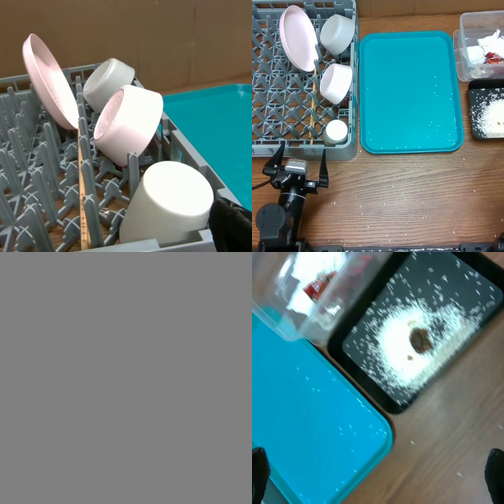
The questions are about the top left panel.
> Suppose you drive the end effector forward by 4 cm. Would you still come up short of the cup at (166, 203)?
Yep
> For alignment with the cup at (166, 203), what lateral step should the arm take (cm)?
Right: 4.9 cm
